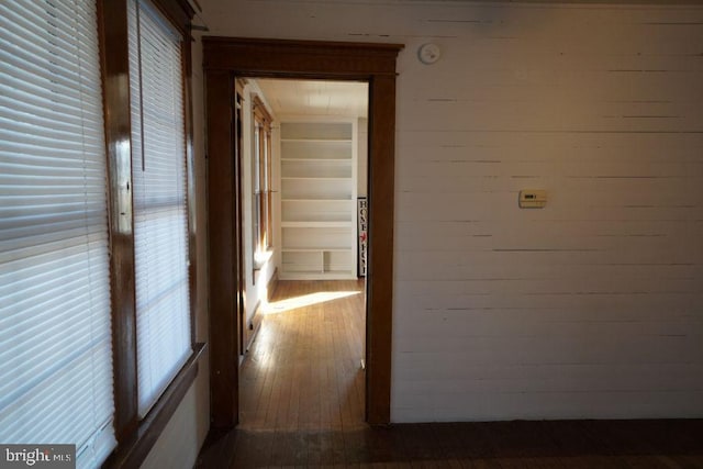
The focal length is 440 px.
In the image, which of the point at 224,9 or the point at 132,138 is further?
the point at 224,9

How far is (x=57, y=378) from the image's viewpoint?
1.07m

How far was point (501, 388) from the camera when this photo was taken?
275cm

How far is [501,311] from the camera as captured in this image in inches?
107

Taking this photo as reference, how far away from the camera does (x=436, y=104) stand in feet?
8.43

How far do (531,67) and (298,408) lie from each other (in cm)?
259

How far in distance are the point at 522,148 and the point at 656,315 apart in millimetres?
1379

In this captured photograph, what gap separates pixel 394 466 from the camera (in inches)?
91.6

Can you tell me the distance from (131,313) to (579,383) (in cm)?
265

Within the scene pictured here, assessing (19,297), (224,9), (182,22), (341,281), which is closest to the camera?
(19,297)

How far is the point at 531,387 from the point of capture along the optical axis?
2.76 m

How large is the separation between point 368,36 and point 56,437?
7.63ft

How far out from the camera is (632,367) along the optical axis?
2.79 metres

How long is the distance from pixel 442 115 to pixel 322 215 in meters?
4.72

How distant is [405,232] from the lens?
2.62 meters

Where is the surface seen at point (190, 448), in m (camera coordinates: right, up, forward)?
(-0.82, -1.09, 2.23)

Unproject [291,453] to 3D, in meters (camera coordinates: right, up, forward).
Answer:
(-0.33, -1.22, 2.43)

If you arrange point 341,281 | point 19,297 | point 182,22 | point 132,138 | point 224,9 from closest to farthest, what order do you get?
point 19,297 < point 132,138 < point 182,22 < point 224,9 < point 341,281

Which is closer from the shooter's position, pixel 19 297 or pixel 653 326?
pixel 19 297

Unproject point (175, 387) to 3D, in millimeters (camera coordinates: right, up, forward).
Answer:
(-749, -648, 1851)

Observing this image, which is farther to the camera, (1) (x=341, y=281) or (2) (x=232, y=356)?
(1) (x=341, y=281)

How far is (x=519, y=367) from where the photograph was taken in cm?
275

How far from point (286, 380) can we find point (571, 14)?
3.09 m
